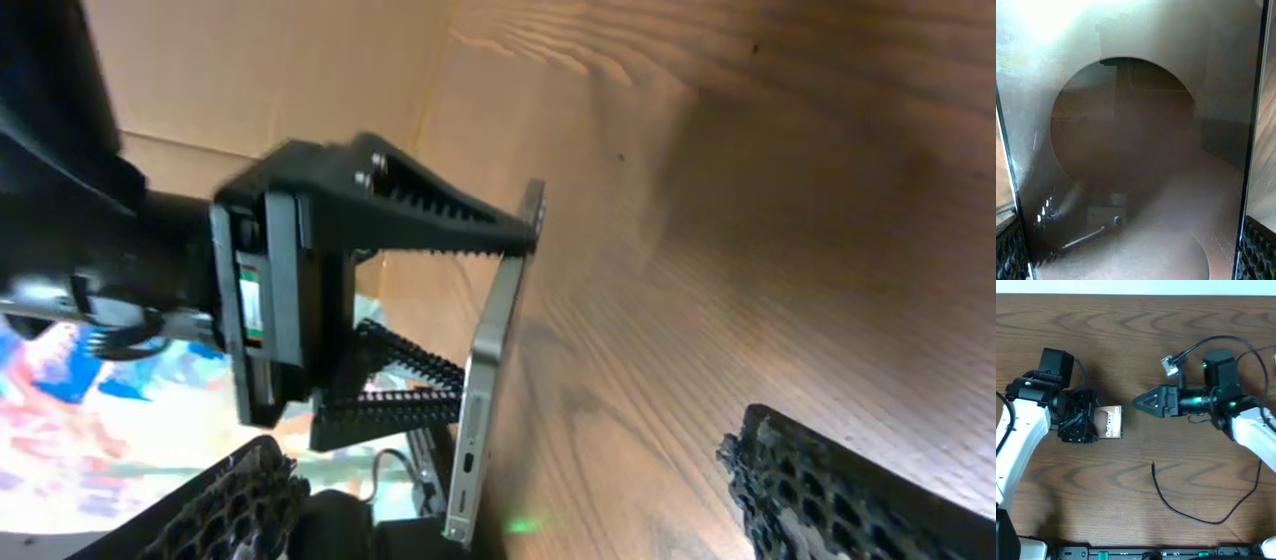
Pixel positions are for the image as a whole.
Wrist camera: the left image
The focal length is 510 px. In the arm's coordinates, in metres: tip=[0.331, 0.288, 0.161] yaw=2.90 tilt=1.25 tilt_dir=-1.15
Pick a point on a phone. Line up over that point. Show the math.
Phone: at (497, 358)
Spot straight below the gripper: (936, 481)
Gap right in the picture ≈ -0.025 m
Gap up in the picture ≈ 0.028 m
Picture right, in the arm's axes = (cos(yaw), sin(yaw)) = (cos(2.90), sin(2.90)) = (-0.971, 0.239)
Picture up, in the arm's axes = (-sin(yaw), cos(yaw)) = (-0.239, -0.971)
Move = gap right × picture right + gap up × picture up = -0.025 × (-0.971, 0.239) + 0.028 × (-0.239, -0.971) = (0.018, -0.033) m
New position = tip + move = (0.331, 0.288) + (0.018, -0.033) = (0.349, 0.255) m
Length of the move = √(0.018² + (-0.033)²) = 0.038 m
Already lined up (within 0.02 m)? 0.038 ≥ 0.02, so no
